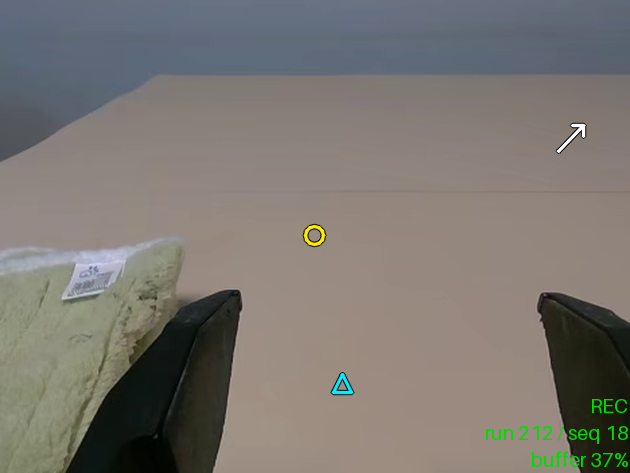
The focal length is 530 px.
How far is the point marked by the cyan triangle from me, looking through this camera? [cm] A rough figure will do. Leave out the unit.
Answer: 22
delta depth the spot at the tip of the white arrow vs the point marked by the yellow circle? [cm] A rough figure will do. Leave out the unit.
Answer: 24
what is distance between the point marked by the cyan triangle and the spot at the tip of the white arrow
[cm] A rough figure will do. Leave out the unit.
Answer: 51
